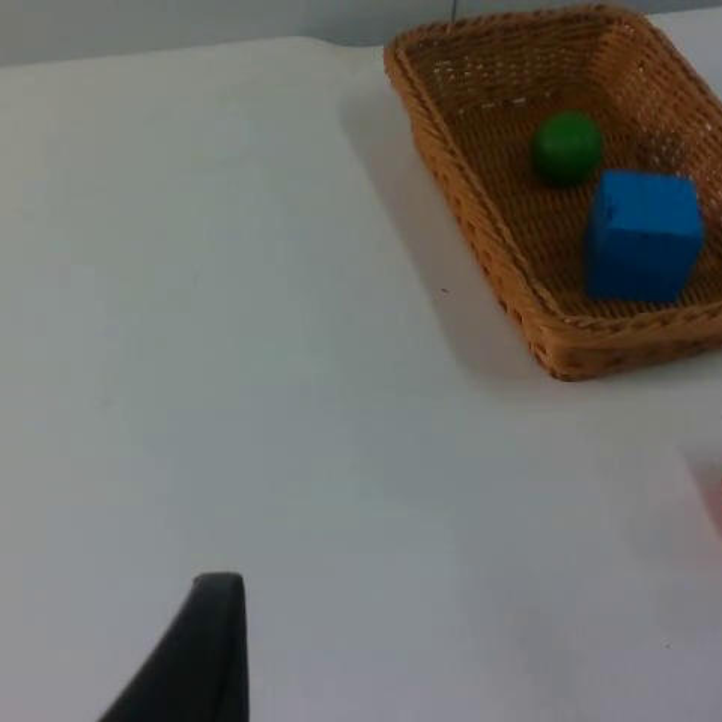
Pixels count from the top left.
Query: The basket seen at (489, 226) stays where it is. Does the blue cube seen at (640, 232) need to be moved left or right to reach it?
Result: left
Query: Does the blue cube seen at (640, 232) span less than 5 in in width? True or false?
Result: true
